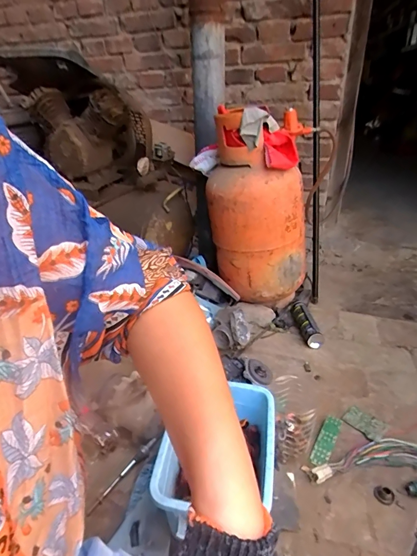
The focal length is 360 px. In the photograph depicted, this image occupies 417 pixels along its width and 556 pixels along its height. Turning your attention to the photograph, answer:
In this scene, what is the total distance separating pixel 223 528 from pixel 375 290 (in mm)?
1292

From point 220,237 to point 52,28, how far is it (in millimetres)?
1151

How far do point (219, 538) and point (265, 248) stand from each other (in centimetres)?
100.1

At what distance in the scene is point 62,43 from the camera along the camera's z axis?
59.67 inches

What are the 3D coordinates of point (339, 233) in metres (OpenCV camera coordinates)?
(0.558, -0.188, 1.560)

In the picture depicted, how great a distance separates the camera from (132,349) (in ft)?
1.06

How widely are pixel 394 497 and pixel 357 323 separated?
58.1 cm

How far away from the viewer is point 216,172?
113.9 centimetres

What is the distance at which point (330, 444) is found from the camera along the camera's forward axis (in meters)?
0.81

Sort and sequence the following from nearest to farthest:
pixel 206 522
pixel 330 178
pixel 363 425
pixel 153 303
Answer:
pixel 206 522
pixel 153 303
pixel 363 425
pixel 330 178

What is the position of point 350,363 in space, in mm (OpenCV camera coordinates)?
(408, 244, 1046)

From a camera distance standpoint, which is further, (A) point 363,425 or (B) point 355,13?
(B) point 355,13

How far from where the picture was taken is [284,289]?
1.21 m

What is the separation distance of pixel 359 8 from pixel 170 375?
1581 mm

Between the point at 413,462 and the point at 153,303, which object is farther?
the point at 413,462

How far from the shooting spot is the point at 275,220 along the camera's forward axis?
110.8cm

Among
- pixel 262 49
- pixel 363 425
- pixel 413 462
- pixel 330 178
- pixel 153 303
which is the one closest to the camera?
pixel 153 303

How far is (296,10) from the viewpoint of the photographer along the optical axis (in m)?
1.20

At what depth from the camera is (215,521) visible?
0.630 feet

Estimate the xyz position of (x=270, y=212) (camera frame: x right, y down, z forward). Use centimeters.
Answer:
(18.6, -19.5, 109.1)

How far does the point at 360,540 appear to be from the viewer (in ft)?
2.13

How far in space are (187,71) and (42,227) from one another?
1.38 m

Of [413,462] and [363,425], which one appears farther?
[363,425]
